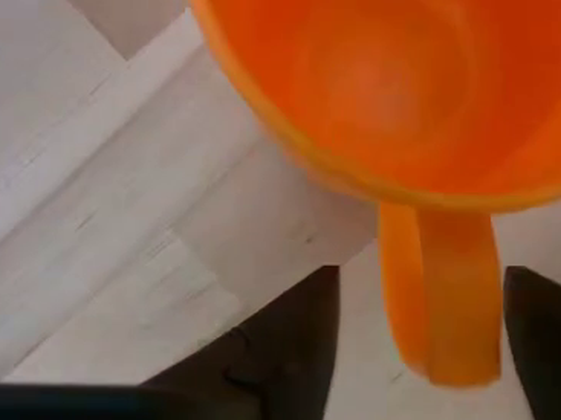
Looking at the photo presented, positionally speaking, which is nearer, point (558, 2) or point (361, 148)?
point (558, 2)

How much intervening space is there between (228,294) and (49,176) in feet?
0.223

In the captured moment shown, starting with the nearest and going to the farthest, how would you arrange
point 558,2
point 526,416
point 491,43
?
point 558,2, point 491,43, point 526,416

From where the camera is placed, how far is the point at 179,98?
168 millimetres

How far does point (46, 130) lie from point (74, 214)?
0.028m

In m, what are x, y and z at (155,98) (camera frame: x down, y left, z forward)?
(-0.036, 0.040, 0.168)

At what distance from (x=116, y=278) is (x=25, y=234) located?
0.032 m

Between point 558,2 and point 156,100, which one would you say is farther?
point 156,100

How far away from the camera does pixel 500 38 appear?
0.425 feet

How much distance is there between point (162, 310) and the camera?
0.555 feet

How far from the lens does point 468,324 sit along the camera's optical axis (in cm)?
8.2

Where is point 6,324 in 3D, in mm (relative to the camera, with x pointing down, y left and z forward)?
(36, 85, 172)

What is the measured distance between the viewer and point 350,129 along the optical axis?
0.495 ft

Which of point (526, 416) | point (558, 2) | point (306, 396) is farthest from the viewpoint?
point (526, 416)

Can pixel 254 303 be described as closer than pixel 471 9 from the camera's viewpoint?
No

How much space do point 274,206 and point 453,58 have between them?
0.243ft

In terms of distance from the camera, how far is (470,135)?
0.455 feet

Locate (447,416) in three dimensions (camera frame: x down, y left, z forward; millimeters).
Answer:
(71, -57, 164)

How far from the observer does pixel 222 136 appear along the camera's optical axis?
16.7 centimetres

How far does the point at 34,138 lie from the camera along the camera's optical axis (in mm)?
170

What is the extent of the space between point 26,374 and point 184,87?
104 mm

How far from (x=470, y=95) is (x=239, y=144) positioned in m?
0.076

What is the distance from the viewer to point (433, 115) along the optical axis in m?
0.147
